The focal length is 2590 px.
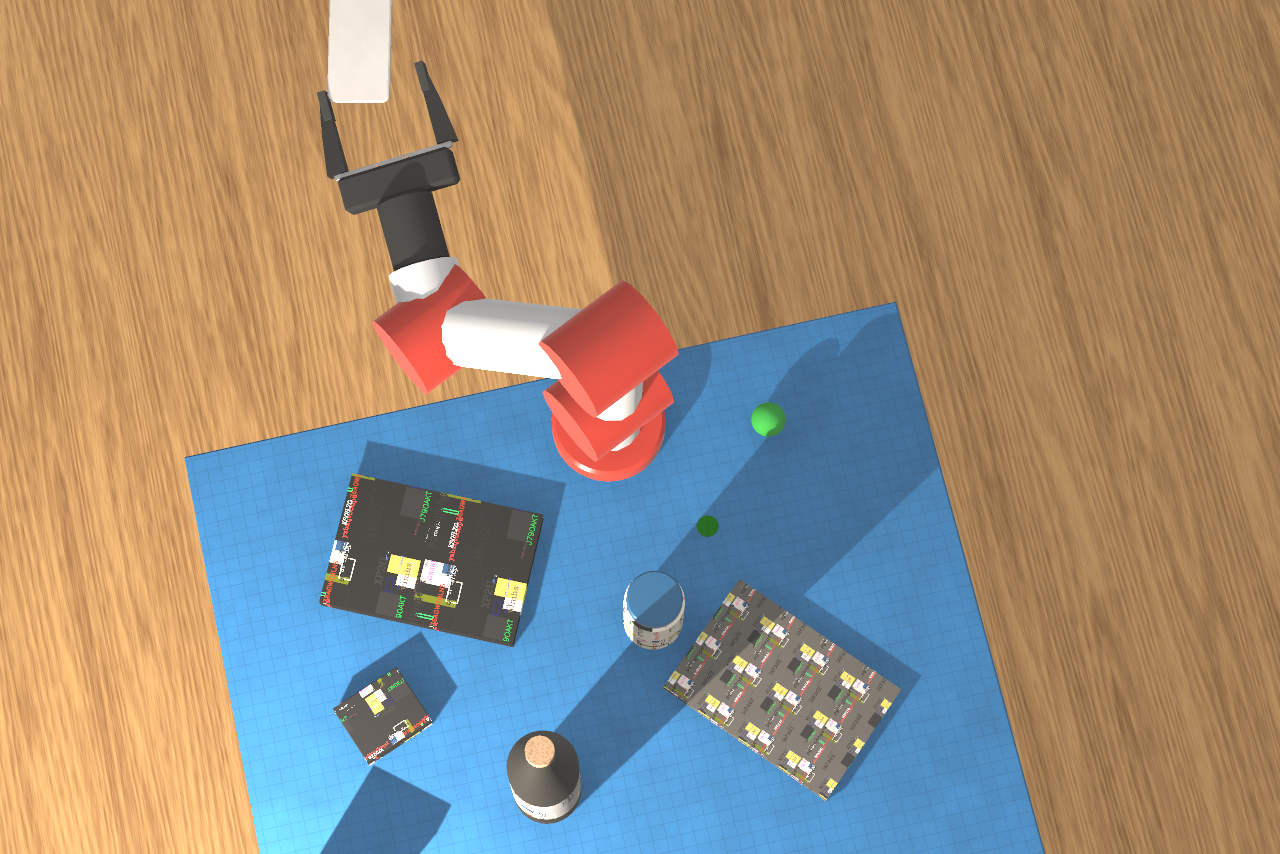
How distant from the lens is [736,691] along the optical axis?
2918 mm

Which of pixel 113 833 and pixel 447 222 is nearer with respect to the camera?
pixel 113 833

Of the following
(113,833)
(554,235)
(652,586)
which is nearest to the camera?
(652,586)

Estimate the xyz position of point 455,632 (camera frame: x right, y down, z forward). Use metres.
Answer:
(-0.208, 0.232, 2.930)

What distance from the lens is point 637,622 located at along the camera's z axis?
2.829 m

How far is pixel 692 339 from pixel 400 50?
2.168 feet

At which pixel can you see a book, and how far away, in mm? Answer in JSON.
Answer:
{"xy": [432, 560], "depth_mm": 2946}

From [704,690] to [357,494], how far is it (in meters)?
0.455

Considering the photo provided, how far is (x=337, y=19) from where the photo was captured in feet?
9.373

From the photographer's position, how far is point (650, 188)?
4.034 meters

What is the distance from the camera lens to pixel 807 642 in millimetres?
2934

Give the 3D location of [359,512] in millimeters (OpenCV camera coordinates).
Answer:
(-320, 98, 2961)

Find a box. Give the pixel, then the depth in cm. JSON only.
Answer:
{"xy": [383, 716], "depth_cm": 289.1}

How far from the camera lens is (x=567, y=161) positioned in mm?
4045

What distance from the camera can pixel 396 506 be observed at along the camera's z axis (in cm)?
296.3

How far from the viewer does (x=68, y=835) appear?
3.761m

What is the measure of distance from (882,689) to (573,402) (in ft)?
1.576

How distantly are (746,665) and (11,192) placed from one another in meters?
1.674

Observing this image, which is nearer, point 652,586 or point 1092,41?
point 652,586
